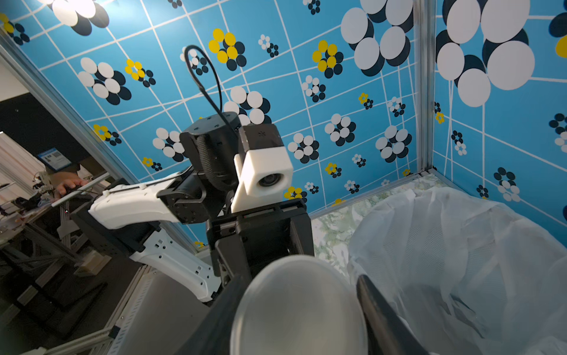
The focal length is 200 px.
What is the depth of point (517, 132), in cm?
43.1
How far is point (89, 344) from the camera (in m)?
0.649
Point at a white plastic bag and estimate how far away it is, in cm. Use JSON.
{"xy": [465, 266], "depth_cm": 35.4}
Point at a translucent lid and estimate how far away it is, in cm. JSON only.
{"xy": [300, 314], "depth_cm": 7.7}
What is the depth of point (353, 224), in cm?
67.3
